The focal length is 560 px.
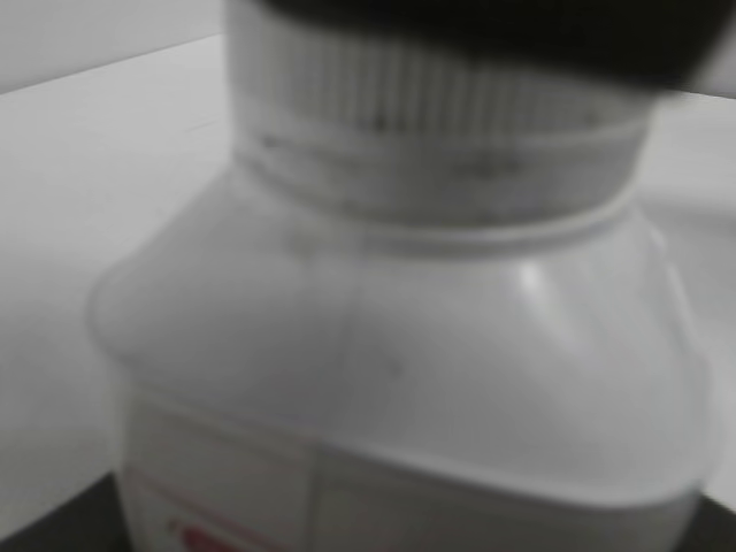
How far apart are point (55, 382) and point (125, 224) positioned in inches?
3.83

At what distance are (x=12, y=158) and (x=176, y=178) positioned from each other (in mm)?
88

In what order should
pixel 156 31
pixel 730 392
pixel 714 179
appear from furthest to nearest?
pixel 156 31
pixel 714 179
pixel 730 392

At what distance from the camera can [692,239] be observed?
0.277 metres

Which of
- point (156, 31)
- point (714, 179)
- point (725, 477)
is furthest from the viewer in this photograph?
point (156, 31)

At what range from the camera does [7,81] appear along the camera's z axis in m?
0.398

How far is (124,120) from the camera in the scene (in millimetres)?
362

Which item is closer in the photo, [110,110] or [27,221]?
[27,221]

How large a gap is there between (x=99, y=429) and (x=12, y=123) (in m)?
0.266

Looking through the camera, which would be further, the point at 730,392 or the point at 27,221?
the point at 27,221

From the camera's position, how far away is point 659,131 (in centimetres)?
41.6

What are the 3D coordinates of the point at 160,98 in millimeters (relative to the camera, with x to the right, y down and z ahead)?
(-148, -113, 407)

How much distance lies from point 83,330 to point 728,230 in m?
0.295

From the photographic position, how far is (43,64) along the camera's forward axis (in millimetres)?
423

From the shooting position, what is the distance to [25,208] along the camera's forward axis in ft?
0.826

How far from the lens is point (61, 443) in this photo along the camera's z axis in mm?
147

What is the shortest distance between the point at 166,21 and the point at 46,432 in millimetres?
489

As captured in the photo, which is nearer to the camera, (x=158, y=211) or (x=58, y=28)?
(x=158, y=211)

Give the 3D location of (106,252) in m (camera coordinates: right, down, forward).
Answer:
(-0.104, -0.002, 0.227)

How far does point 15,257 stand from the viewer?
218 millimetres

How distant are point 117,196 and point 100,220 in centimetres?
2.5

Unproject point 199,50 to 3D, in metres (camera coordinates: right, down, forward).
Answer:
(-0.163, -0.199, 0.550)

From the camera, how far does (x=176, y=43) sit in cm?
56.5
